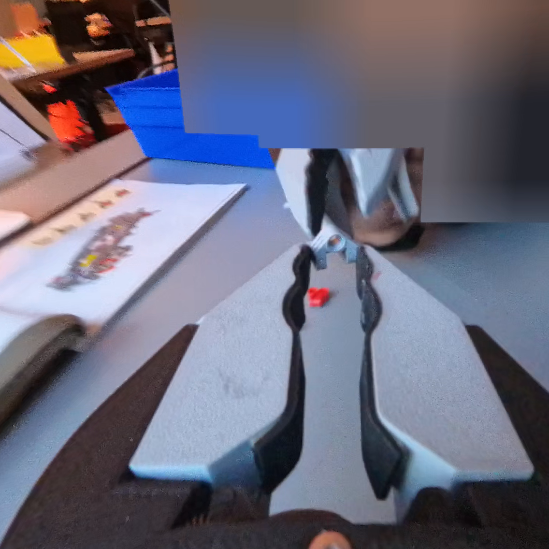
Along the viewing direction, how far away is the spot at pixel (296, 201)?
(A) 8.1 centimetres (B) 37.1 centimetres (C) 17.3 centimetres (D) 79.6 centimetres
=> (C)
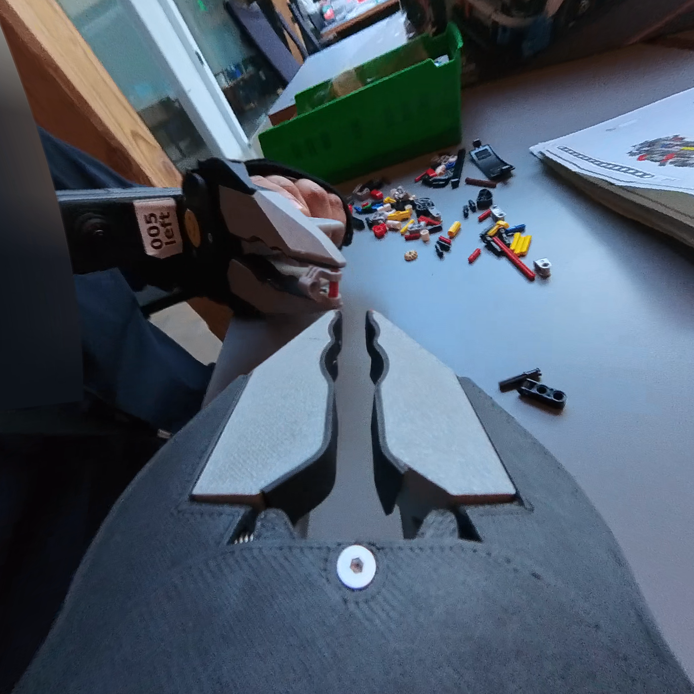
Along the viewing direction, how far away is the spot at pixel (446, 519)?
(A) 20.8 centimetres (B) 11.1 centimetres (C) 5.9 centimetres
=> (C)
